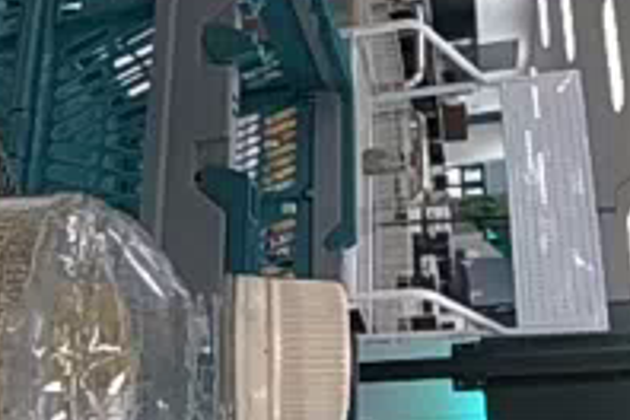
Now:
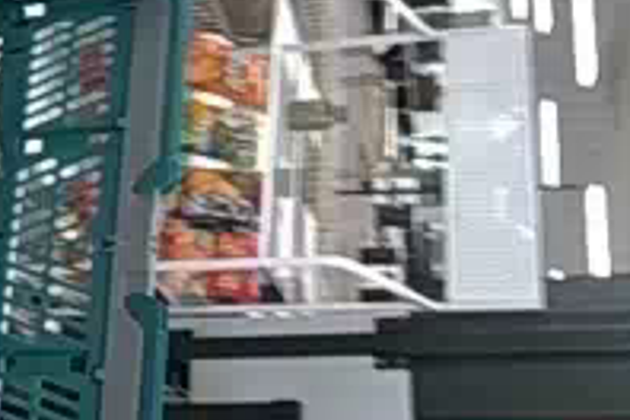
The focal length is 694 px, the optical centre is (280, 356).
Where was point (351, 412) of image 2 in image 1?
out of view
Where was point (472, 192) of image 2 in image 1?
[533, 223]
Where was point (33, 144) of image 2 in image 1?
hidden
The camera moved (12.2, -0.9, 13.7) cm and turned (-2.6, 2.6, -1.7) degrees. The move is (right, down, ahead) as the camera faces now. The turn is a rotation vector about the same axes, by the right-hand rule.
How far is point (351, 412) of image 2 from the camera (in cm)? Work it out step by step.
Match in image 1: out of view, so can't triangulate
Depth ≈ 221.6 cm
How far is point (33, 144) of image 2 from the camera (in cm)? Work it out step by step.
Match in image 1: hidden, so can't triangulate
Depth ≈ 53.9 cm
